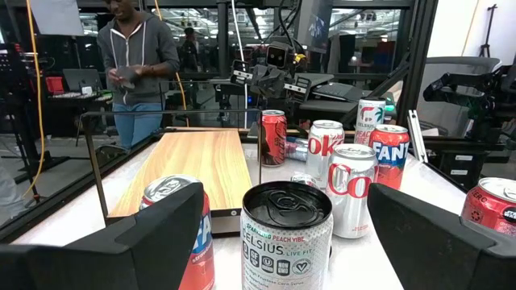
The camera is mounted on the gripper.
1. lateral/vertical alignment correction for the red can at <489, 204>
right 8.0 in; down 3.0 in
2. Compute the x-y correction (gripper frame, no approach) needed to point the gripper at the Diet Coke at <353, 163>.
right 4.1 in; down 2.9 in
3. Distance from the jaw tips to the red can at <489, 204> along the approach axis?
4.5 in
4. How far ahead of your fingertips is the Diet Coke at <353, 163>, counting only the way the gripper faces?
7.8 in
